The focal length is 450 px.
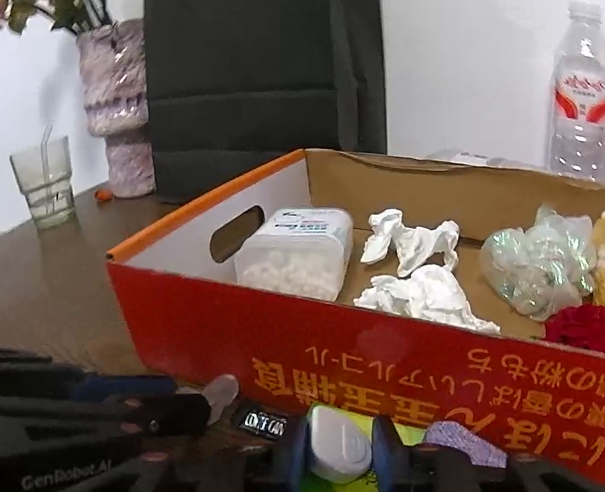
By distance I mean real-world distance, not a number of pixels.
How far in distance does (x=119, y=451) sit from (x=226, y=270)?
18.6 centimetres

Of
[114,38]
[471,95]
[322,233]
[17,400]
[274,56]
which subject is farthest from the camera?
[114,38]

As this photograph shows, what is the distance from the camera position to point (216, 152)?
0.470 m

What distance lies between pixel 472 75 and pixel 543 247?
26.5 centimetres

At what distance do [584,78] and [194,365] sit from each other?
0.381m

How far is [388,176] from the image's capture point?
36.2 cm

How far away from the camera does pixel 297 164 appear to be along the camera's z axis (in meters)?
0.379

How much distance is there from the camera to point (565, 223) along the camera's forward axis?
0.231 m

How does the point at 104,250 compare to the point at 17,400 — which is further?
the point at 104,250

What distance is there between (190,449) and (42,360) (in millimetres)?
79

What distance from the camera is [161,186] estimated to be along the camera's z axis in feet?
1.724

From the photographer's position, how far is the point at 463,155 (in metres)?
0.391

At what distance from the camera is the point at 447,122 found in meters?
0.457

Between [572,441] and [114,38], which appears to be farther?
[114,38]

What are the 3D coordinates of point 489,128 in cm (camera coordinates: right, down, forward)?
(19.2, -13.0, 43.6)

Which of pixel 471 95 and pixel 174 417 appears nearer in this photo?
pixel 174 417

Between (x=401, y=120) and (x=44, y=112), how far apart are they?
72.0 cm

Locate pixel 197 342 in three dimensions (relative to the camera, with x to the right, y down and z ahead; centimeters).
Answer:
(-4.9, 4.4, 20.2)

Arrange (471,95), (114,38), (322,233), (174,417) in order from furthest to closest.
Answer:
(114,38), (471,95), (322,233), (174,417)

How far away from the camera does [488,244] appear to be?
0.840ft

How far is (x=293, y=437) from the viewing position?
107 millimetres

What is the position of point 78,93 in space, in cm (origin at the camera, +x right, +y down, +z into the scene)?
(-40.5, -29.0, 71.7)

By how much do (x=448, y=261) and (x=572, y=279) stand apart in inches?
3.60
